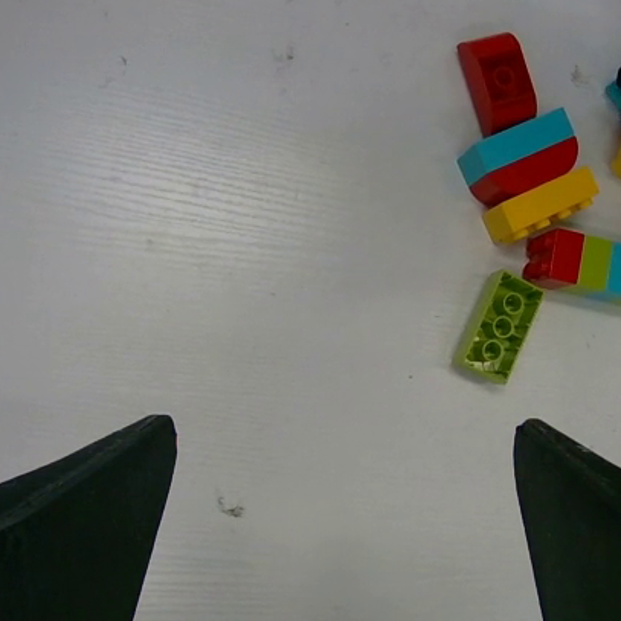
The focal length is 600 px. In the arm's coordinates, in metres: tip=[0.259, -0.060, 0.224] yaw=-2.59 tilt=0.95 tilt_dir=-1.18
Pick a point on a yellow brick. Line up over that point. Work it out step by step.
Yellow brick: pixel (548, 203)
Where the gripper would land: (275, 405)
Error right in the picture ≈ 0.156 m
Error up in the picture ≈ 0.120 m
Picture right, in the arm's axes = (cos(yaw), sin(yaw)) = (cos(-2.59), sin(-2.59)) = (-0.852, -0.524)
Picture up, in the arm's axes = (-sin(yaw), cos(yaw)) = (0.524, -0.852)
Move = error right × picture right + error up × picture up = 0.156 × (-0.852, -0.524) + 0.120 × (0.524, -0.852) = (-0.070, -0.184) m
Goal = tip + move = (0.259, -0.060) + (-0.070, -0.184) = (0.189, -0.244) m
Distance to move = √((-0.070)² + (-0.184)²) = 0.197 m
Lined up before the move (within 0.02 m)? 0.197 ≥ 0.02, so no
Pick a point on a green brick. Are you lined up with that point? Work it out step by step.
Green brick: pixel (505, 313)
Where the gripper would land: (275, 405)
Error right in the picture ≈ 0.136 m
Error up in the picture ≈ 0.056 m
Picture right, in the arm's axes = (cos(yaw), sin(yaw)) = (cos(-2.59), sin(-2.59)) = (-0.852, -0.524)
Picture up, in the arm's axes = (-sin(yaw), cos(yaw)) = (0.524, -0.852)
Move = error right × picture right + error up × picture up = 0.136 × (-0.852, -0.524) + 0.056 × (0.524, -0.852) = (-0.087, -0.119) m
Goal = tip + move = (0.259, -0.060) + (-0.087, -0.119) = (0.172, -0.179) m
Distance to move = √((-0.087)² + (-0.119)²) = 0.147 m
Lined up (within 0.02 m)? 0.147 ≥ 0.02, so no
